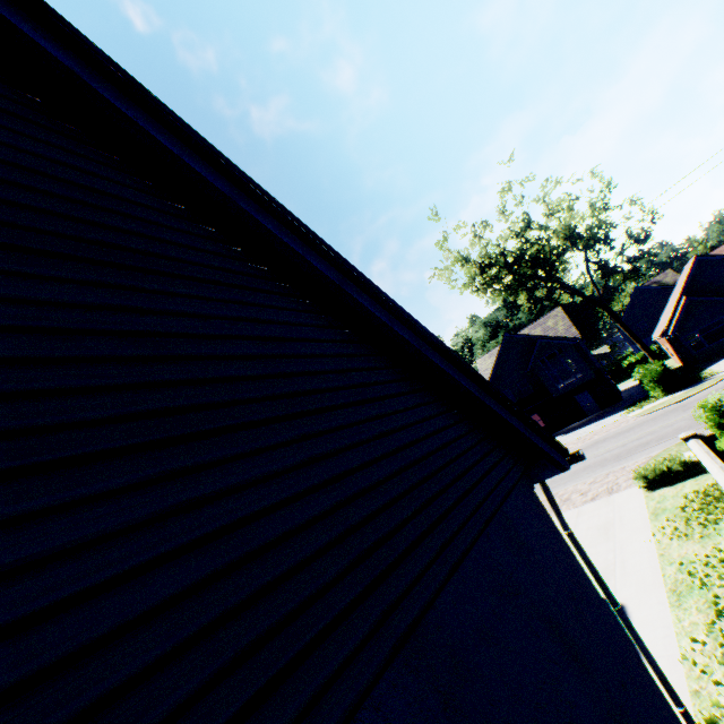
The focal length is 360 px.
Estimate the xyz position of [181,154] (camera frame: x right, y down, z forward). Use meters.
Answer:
(-1.23, -1.41, 2.46)

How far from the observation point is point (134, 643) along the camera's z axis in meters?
1.25

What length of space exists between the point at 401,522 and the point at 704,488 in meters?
11.8

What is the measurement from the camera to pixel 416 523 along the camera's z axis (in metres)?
2.69

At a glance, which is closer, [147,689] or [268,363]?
[147,689]

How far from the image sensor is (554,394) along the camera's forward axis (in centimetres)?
3588

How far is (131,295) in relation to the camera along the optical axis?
204 centimetres

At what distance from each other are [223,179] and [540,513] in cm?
489

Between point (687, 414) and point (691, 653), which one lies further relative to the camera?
point (687, 414)

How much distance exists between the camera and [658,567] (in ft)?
25.3

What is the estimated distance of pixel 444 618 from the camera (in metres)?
2.35

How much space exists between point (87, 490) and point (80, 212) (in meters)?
1.66

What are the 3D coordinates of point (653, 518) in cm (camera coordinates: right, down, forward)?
(793, 426, 985)

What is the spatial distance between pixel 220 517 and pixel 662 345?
49273 mm

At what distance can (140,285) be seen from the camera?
2.13 metres

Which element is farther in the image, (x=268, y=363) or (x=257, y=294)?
(x=257, y=294)

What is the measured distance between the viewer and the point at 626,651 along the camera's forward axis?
13.1 feet

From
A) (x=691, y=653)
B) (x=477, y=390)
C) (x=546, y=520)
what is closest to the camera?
(x=477, y=390)

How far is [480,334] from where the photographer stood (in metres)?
77.9

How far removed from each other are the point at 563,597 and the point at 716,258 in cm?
3903

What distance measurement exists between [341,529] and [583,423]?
3702 cm

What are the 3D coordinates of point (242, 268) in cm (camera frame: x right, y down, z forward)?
(-97, -76, 294)

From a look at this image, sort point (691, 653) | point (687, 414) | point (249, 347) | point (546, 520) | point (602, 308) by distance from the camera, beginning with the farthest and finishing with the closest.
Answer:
1. point (602, 308)
2. point (687, 414)
3. point (691, 653)
4. point (546, 520)
5. point (249, 347)
